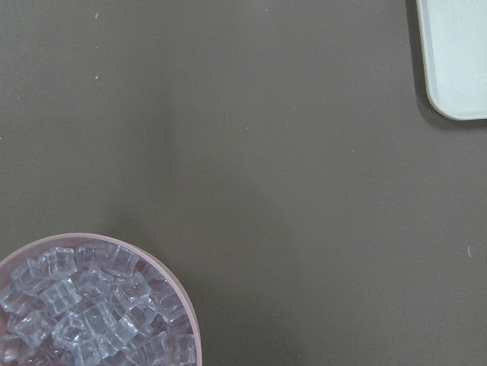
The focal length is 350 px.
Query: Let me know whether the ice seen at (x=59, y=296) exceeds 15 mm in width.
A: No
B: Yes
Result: B: Yes
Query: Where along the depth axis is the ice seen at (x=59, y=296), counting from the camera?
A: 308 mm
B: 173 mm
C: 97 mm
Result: A: 308 mm
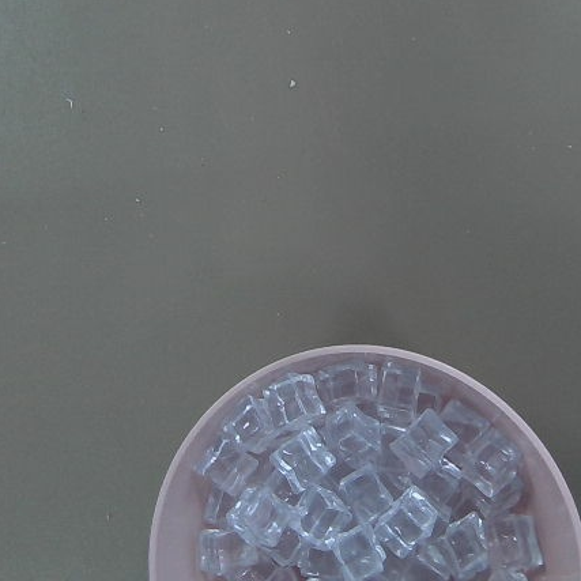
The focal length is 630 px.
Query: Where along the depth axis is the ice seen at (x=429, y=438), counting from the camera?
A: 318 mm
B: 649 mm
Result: A: 318 mm
